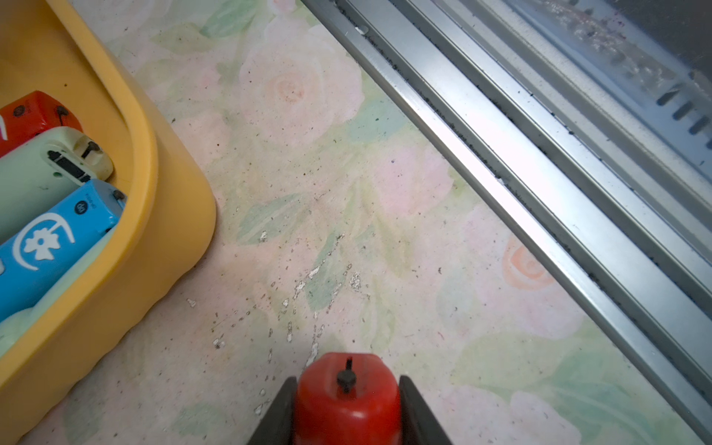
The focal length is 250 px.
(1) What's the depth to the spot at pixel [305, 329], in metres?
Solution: That's 0.149 metres.
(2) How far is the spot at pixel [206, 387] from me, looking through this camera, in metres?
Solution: Somewhere near 0.152 metres.
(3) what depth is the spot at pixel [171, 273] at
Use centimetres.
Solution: About 13.8 centimetres from the camera.
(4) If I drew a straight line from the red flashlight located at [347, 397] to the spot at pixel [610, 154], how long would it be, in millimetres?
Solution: approx 193 millimetres
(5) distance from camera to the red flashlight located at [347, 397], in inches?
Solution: Around 2.8 inches.
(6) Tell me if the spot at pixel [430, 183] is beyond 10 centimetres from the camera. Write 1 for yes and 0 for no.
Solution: 1
